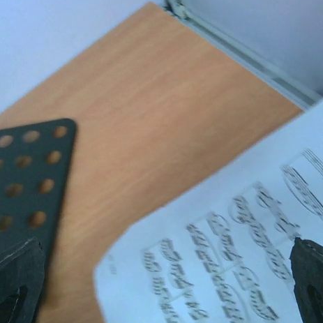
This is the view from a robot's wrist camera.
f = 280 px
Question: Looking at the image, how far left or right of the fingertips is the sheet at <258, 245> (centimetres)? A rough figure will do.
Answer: From here, 7 centimetres to the right.

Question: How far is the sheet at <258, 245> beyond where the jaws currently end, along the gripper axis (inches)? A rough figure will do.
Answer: Roughly 3 inches ahead of the tips.

